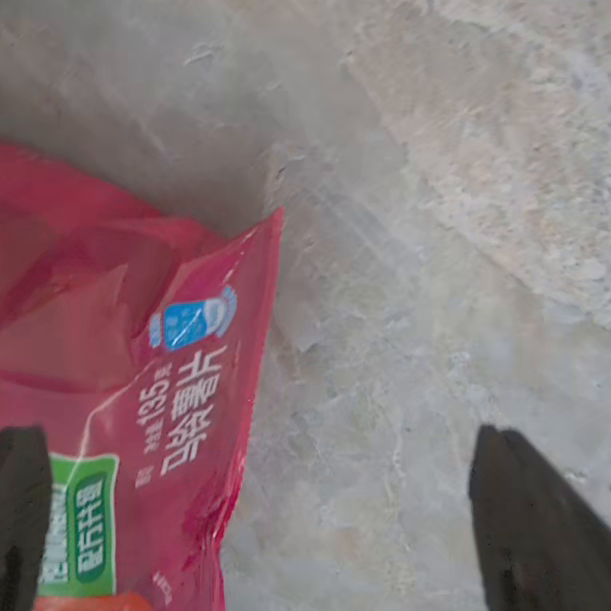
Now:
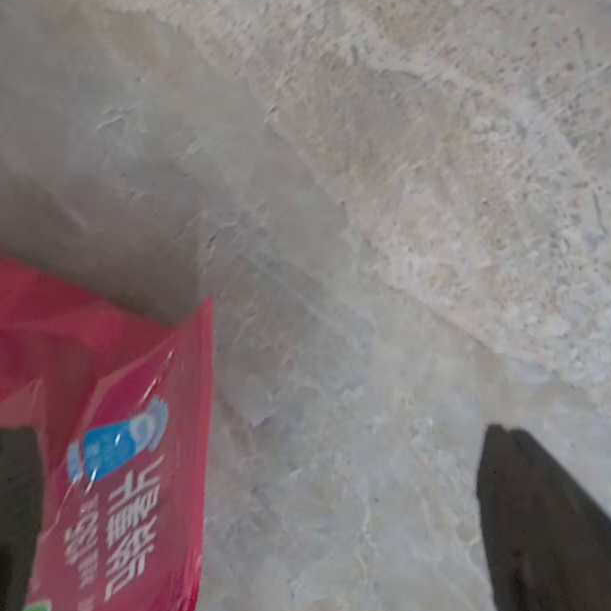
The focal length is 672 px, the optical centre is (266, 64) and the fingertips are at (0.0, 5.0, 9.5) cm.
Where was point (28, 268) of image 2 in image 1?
[110, 185]
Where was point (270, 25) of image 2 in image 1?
out of view
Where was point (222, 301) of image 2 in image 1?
[286, 224]
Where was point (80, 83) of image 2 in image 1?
[176, 20]
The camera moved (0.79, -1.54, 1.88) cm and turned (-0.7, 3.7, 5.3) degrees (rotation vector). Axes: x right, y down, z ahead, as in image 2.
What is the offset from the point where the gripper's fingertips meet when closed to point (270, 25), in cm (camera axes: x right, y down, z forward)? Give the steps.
In image 1: out of view, so can't triangulate
Depth ≈ 14.0 cm
Right of the camera = (x − centre x) × depth ÷ focal length = (270 − 266) × 14.0 ÷ 672 = 0.1 cm
Down from the camera = (y − centre y) × depth ÷ focal length = (25 − 64) × 14.0 ÷ 672 = -0.8 cm
From the fingertips = (right, down, depth) − fingertips = (0.1, -0.8, 14.0) − (0.0, 5.0, 9.5) = (0.1, -5.8, 4.5) cm
Would closing now pinch that exact spot? no
